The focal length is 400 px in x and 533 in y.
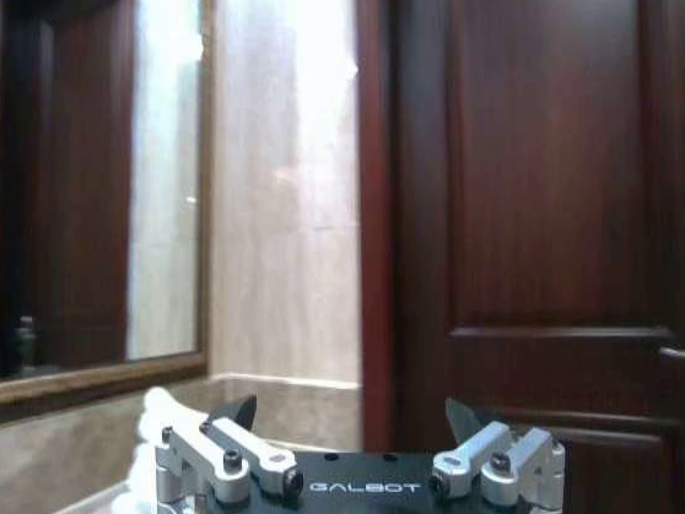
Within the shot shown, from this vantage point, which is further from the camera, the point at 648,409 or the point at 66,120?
the point at 66,120

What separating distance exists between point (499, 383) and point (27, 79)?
1.822 meters

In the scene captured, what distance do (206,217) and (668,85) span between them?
3.248ft

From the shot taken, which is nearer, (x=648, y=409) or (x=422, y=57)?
(x=648, y=409)

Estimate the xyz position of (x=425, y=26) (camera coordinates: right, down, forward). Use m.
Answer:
(0.204, -0.425, 1.005)

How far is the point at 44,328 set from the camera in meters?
1.398

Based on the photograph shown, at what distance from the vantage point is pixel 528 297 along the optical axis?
0.883 m

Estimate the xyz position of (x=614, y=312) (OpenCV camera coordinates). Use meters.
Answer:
(0.556, 0.085, 0.824)

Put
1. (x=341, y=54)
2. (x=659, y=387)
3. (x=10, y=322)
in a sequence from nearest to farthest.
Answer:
(x=659, y=387) < (x=341, y=54) < (x=10, y=322)

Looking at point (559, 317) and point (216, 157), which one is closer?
point (559, 317)

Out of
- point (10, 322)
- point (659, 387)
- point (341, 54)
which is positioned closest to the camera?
point (659, 387)

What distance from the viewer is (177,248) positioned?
1101 mm

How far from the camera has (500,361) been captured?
892 millimetres

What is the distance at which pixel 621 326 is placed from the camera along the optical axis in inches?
32.26

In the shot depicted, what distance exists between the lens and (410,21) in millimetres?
1017

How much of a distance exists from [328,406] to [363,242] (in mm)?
293

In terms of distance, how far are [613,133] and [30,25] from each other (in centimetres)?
195.4

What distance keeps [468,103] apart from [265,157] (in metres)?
0.506

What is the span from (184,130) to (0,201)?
33.72 inches

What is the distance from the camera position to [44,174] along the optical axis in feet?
4.782

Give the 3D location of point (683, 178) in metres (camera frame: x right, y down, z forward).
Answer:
(0.663, -0.114, 0.796)

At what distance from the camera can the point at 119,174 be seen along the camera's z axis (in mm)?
1220

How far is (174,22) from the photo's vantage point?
3.855 ft
